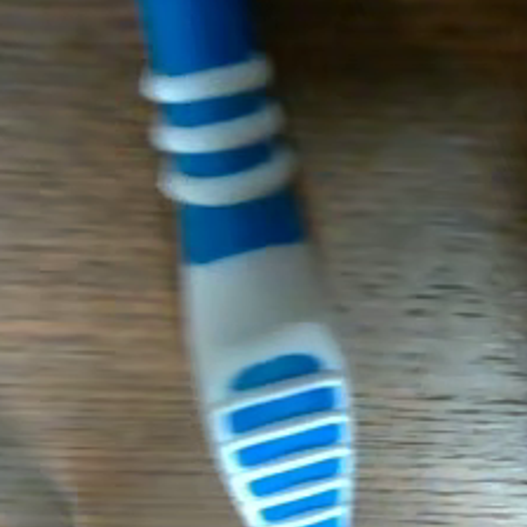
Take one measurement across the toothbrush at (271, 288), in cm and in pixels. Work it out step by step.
True span ≈ 1.1 cm
Opposite edges: (185, 307), (318, 278)
Apparent span = √((318 − 185)² + (307 − 278)²) = 136 px
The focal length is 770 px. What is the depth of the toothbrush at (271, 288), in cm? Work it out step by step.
Depth = focal length × true span / apparent span = 770 × 1.1 / 136 = 6.2 cm
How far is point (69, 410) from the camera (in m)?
0.086
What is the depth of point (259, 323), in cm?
6.1
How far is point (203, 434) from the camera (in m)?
0.088
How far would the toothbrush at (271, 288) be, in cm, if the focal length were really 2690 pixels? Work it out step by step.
Depth = focal length × true span / apparent span = 2690 × 1.1 / 136 = 21.8 cm
